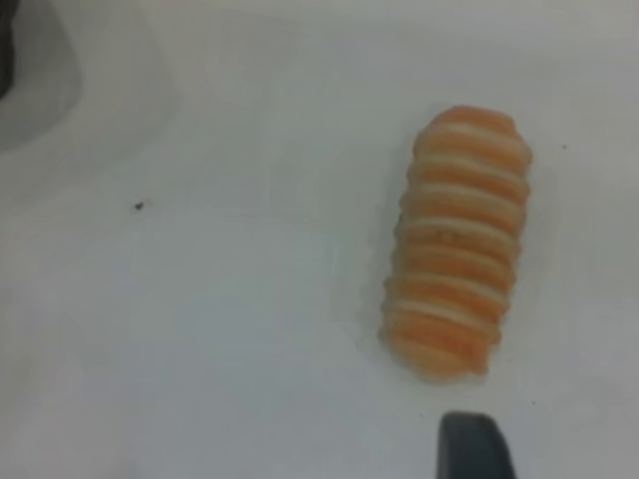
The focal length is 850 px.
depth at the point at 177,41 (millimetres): 537
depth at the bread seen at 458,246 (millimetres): 421
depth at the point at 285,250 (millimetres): 473
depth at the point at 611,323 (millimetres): 442
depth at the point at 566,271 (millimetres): 455
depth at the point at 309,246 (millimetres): 473
